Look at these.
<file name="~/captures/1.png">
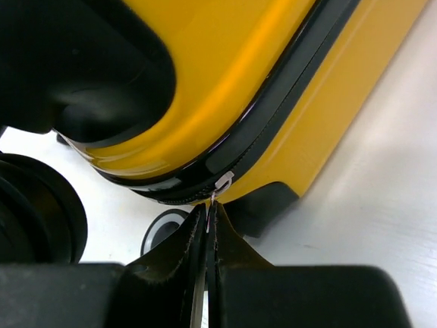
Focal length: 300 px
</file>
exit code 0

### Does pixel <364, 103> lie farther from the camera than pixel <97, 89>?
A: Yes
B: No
A

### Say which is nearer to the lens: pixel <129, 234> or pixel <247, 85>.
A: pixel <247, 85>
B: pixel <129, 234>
A

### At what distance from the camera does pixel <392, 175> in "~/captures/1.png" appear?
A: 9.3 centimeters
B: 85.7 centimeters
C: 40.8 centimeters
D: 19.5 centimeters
D

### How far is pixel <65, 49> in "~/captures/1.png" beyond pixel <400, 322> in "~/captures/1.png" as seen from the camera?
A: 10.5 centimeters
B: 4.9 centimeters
B

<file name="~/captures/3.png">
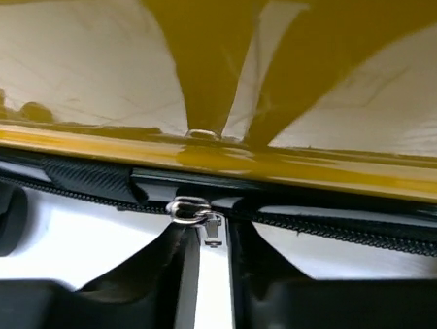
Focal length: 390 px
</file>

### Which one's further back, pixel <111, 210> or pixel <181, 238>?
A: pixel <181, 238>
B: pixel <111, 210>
B

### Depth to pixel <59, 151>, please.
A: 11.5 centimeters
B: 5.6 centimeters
A

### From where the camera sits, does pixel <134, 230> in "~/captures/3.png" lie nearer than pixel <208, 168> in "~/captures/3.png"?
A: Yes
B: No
B

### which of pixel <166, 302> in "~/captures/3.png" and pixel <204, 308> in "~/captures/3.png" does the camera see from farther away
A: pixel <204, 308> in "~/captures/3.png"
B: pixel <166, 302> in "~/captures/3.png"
A

